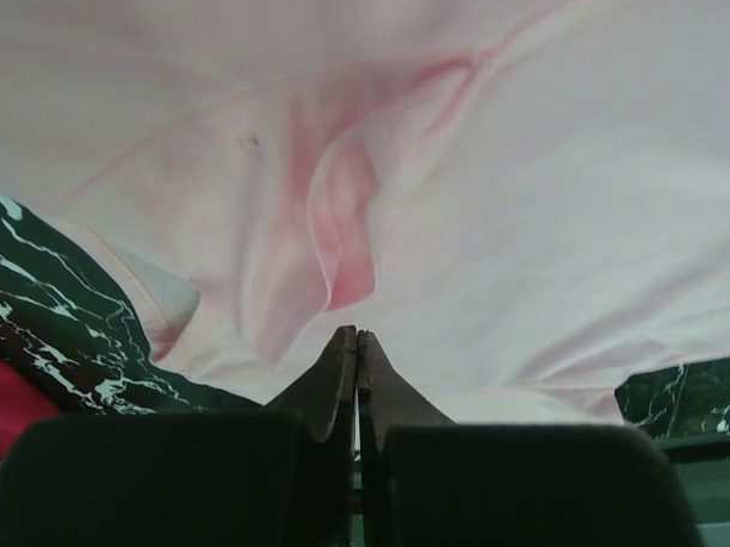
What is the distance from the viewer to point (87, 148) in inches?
7.05

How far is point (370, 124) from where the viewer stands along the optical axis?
16.7 centimetres

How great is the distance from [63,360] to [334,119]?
227 mm

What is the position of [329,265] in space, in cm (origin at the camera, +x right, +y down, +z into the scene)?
(-1.6, -0.4, 21.0)

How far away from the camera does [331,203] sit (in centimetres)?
19.0

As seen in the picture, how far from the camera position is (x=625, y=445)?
35 millimetres

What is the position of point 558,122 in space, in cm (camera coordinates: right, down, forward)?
(7.1, -5.5, 16.9)

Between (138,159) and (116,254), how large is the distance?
5.7 centimetres

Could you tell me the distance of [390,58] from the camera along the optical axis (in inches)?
5.93

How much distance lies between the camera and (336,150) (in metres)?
0.175

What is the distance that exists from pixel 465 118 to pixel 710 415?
0.275m

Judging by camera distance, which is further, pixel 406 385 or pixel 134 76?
pixel 134 76

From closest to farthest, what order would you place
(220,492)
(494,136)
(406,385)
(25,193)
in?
(220,492) < (406,385) < (494,136) < (25,193)

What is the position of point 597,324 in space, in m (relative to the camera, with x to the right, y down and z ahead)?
(0.122, 0.027, 0.243)

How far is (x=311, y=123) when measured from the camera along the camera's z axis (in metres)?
0.170

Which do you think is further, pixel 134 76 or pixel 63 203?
pixel 63 203

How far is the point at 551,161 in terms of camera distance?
180 millimetres

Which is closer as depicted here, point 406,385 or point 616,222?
point 406,385

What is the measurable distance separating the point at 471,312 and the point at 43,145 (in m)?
0.202

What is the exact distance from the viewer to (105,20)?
0.146 meters

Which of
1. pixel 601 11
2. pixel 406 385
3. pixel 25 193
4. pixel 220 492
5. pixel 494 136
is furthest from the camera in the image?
pixel 25 193

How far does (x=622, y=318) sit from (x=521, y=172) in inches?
4.38

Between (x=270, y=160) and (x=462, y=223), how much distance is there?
84 mm
